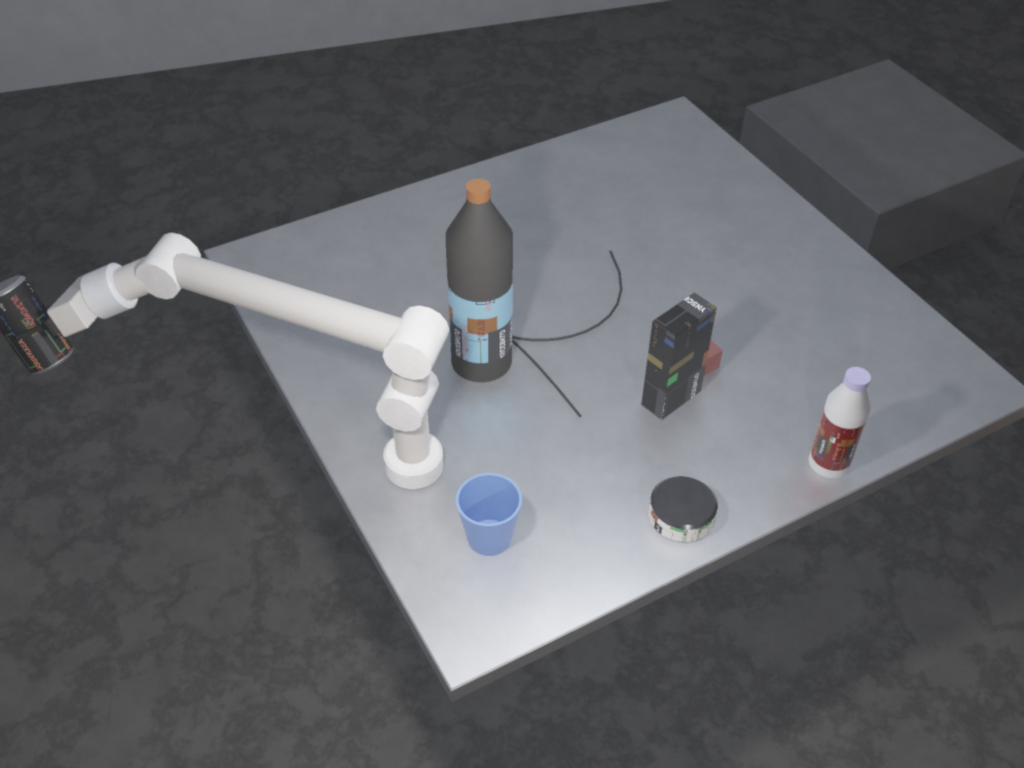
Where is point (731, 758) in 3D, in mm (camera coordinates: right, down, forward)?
(375, 640, 1922)

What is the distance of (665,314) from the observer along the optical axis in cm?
145.9

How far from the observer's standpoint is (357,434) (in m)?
1.531

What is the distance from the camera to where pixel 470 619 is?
133.6 centimetres

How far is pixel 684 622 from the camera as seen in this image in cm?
210.2

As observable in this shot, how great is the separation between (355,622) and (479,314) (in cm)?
84.1

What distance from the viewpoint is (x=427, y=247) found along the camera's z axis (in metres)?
1.799

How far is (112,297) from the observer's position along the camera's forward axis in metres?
1.457

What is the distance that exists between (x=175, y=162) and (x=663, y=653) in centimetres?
191.4

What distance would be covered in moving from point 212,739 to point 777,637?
102.8 centimetres

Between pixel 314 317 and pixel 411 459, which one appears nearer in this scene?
pixel 314 317

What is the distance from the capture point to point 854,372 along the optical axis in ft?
4.540

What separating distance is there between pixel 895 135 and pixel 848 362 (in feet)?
4.577

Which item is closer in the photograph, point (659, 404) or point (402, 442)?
point (402, 442)

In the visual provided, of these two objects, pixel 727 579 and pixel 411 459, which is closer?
pixel 411 459

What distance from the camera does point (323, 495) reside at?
90.52 inches

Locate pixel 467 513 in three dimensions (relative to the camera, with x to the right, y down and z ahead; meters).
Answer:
(-0.055, 0.161, 1.398)
